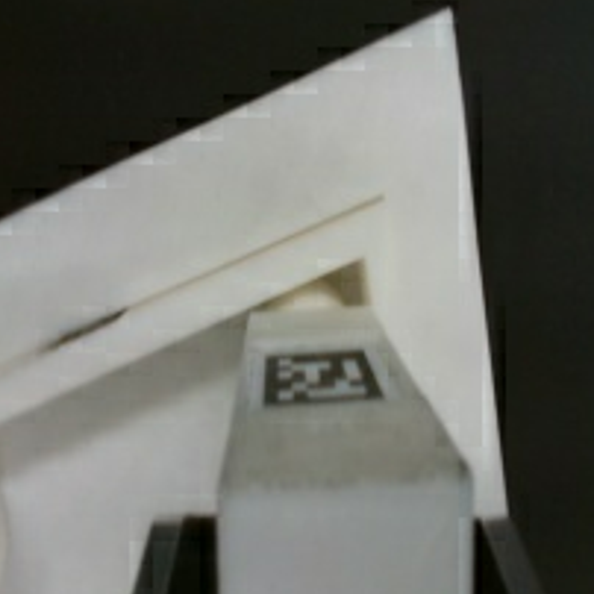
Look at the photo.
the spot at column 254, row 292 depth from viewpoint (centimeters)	11.9
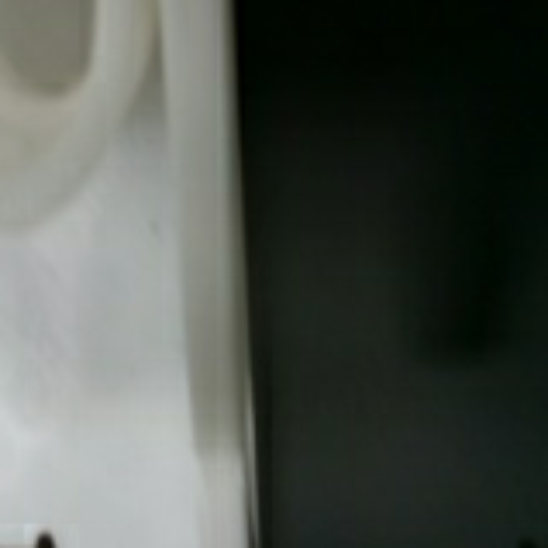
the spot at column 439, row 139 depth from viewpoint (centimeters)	8.7
